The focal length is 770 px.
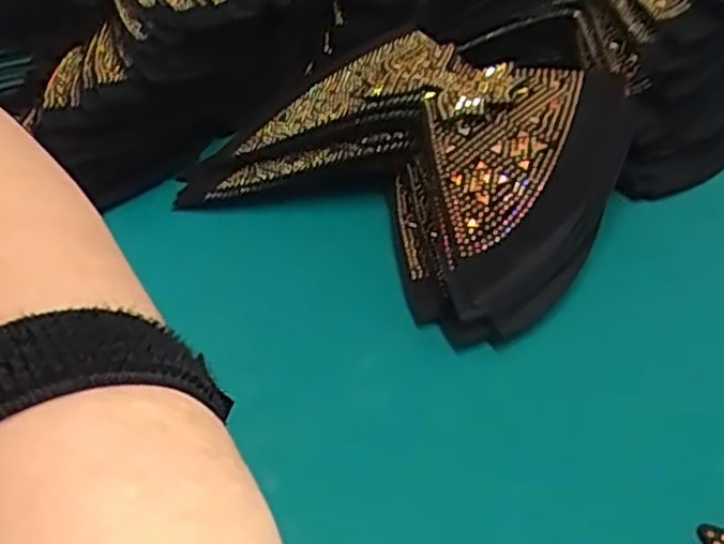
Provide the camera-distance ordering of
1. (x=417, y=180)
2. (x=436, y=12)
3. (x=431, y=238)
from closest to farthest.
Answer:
(x=431, y=238), (x=417, y=180), (x=436, y=12)

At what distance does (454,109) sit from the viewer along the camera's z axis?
1.256ft

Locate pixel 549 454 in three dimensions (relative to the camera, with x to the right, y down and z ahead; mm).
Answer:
(77, 75, 318)

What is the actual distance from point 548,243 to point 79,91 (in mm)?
268

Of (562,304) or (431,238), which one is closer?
(562,304)

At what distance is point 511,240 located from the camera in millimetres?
331

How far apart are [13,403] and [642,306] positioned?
26.8 centimetres

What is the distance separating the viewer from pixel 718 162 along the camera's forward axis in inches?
16.26

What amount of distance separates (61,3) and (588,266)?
394 millimetres

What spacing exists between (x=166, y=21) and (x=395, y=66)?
0.132 meters

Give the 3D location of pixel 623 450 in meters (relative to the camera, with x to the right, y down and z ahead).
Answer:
(0.107, 0.073, 0.315)

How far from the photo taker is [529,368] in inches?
12.21

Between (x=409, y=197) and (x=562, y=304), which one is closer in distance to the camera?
(x=562, y=304)

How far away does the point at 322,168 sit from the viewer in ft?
1.354

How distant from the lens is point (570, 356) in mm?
314

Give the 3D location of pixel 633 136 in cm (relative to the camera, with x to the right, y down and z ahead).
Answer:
(13.7, -6.8, 39.0)

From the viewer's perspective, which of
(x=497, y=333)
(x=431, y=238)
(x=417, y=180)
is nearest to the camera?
(x=497, y=333)

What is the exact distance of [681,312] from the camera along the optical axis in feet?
1.091

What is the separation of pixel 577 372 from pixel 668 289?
62 mm

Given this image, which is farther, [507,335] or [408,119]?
[408,119]

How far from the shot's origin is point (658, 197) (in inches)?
15.71

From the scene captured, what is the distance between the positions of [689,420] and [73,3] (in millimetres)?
446

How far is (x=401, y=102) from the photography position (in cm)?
40.0
